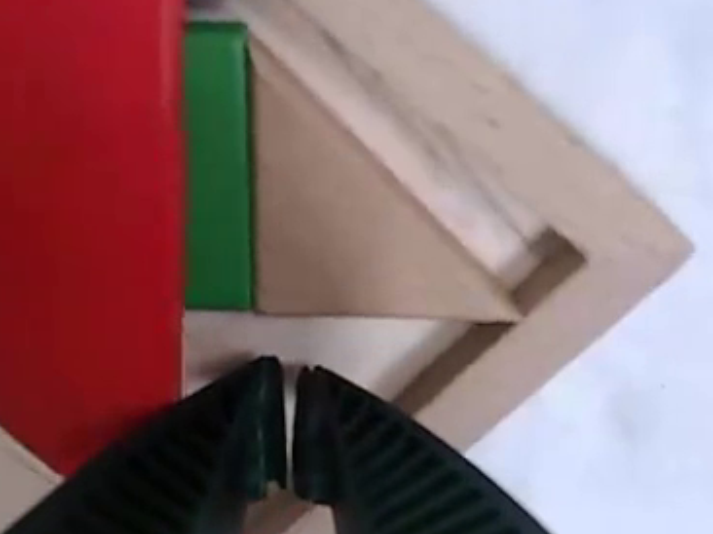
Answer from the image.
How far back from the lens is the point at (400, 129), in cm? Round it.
About 11 cm from the camera.
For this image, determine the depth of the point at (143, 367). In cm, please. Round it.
I'd estimate 12 cm.
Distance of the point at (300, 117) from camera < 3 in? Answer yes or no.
No
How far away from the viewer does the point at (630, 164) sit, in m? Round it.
It's roughly 0.12 m from the lens.
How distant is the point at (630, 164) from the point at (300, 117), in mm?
It's about 44 mm.
